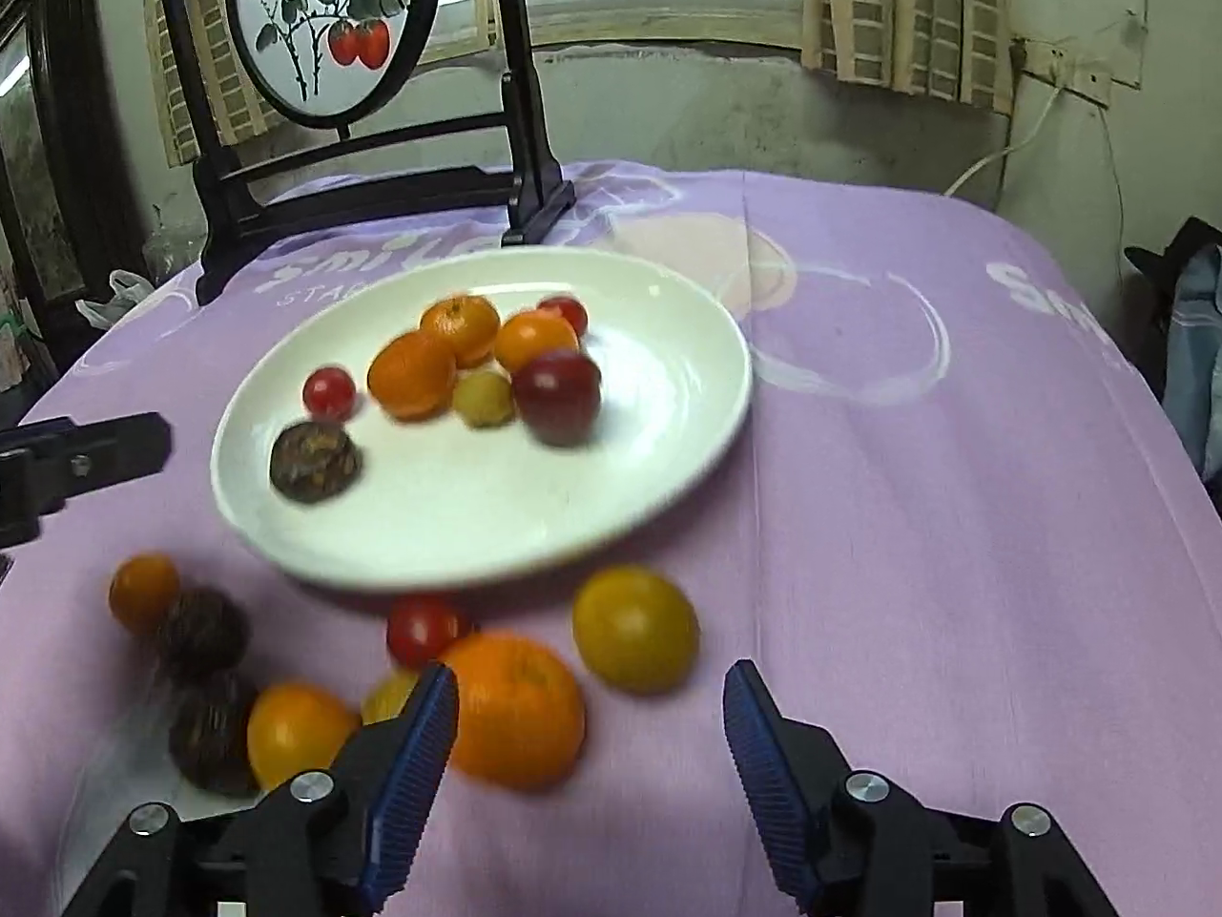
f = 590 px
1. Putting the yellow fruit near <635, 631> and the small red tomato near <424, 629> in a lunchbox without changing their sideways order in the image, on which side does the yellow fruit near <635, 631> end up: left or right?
Right.
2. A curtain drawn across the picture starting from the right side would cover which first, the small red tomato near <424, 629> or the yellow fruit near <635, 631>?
The yellow fruit.
